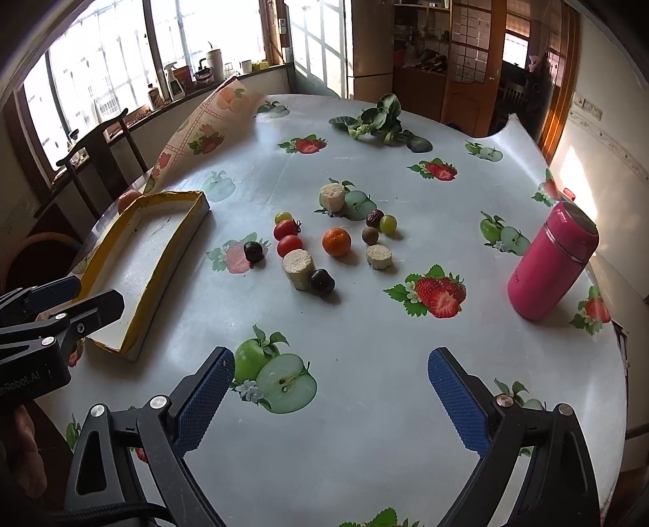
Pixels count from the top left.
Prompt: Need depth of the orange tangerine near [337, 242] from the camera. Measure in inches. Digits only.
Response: 11.5

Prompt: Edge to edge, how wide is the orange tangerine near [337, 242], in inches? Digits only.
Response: 1.4

